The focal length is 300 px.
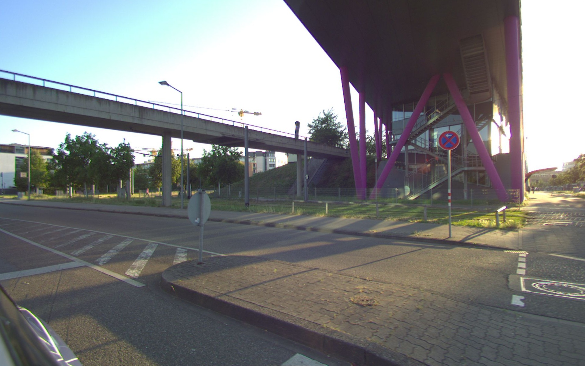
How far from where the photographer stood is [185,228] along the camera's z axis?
12.0m

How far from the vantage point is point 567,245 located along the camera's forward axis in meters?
8.11

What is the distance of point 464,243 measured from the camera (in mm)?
8654

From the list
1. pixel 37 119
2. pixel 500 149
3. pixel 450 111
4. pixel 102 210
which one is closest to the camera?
pixel 37 119

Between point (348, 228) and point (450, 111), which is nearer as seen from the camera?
point (348, 228)

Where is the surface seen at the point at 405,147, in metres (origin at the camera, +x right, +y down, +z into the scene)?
(14.73, -4.22, 38.05)

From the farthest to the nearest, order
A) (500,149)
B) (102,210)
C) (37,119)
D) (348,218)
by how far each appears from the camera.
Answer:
(500,149) > (102,210) > (37,119) > (348,218)

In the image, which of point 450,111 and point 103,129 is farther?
point 450,111

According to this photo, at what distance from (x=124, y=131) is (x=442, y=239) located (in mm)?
23231

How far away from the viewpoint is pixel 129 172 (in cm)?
3272

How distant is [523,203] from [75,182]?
45040 mm

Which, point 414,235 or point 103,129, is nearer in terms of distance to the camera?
point 414,235

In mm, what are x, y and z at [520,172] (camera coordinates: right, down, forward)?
(17614, -708, 23008)

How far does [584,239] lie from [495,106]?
28.0m

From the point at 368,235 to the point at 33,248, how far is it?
948 centimetres

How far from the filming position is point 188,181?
42050 mm

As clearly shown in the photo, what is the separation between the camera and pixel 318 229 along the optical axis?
37.4 feet

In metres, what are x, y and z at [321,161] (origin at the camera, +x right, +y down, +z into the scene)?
(5.44, -3.18, 48.72)

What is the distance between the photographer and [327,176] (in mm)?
44451

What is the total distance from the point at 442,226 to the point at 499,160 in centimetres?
2757

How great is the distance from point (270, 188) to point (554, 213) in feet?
118

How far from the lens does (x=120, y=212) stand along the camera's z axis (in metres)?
20.3

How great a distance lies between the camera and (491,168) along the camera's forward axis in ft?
86.1
